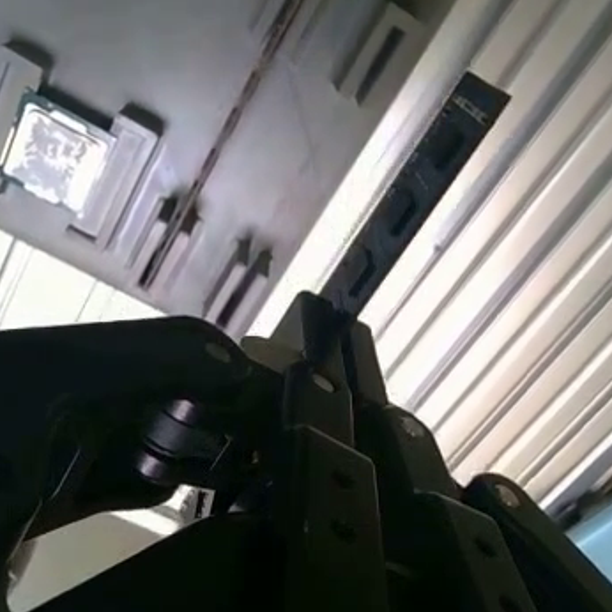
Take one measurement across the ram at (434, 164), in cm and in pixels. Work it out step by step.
Real span ~ 5.4 cm
Endpoints: (340, 307), (489, 83)
Span in the image = sqrt((489 - 340)**2 + (307 - 83)**2) = 269 px
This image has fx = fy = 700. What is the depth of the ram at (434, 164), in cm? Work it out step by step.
Depth = focal length * real span / span in the image = 700 * 5.4 / 269 = 14.1 cm
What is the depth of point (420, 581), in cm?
9.0
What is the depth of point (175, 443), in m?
0.11
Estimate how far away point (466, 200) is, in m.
0.30
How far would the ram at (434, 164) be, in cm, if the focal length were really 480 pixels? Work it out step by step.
Depth = focal length * real span / span in the image = 480 * 5.4 / 269 = 9.6 cm
